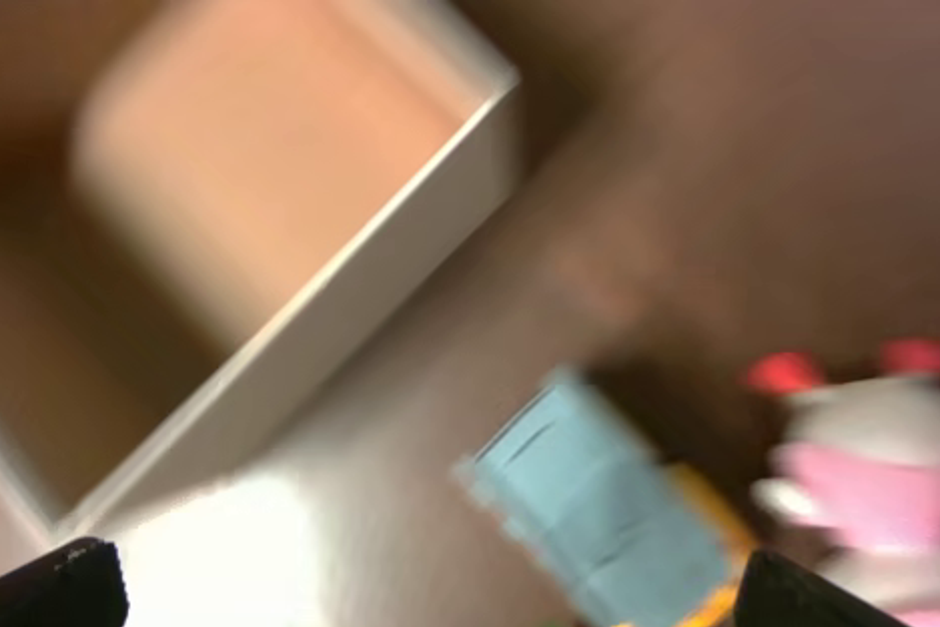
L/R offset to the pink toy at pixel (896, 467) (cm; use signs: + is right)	15.1
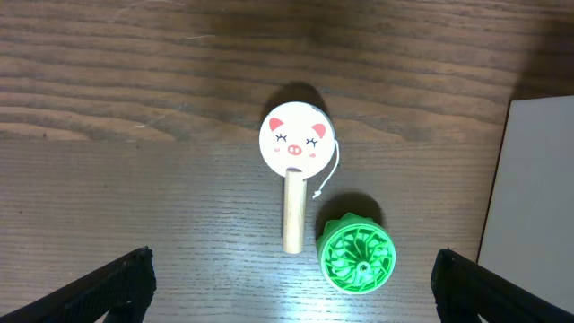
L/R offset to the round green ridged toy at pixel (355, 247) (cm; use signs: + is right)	4.4
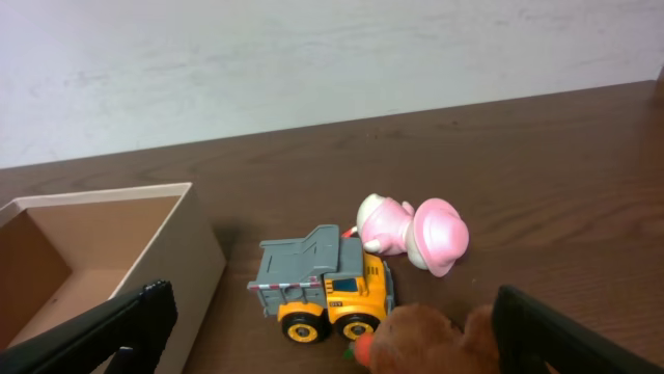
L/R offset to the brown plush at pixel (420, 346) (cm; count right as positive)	4.8
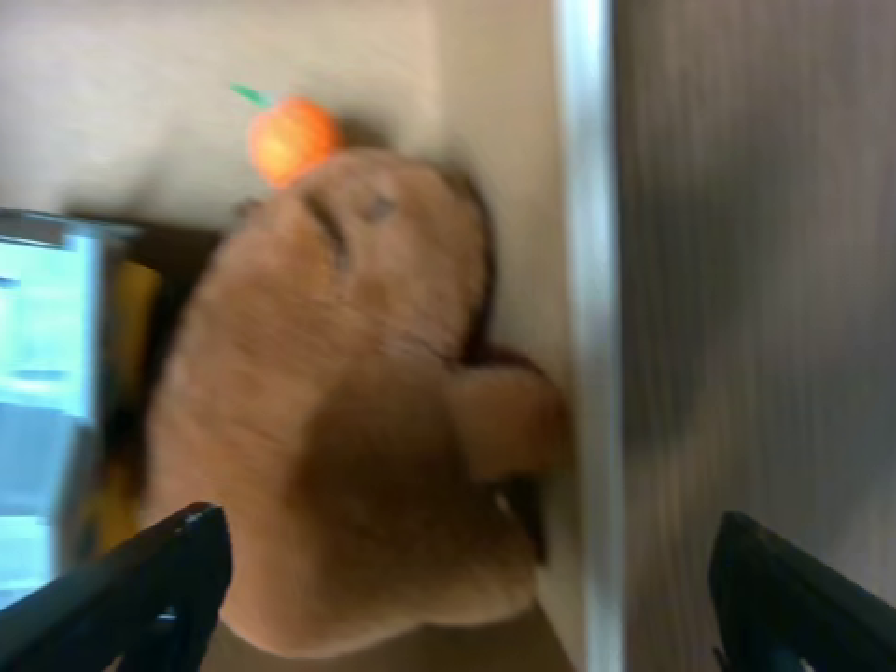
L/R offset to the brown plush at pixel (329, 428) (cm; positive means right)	-2.7
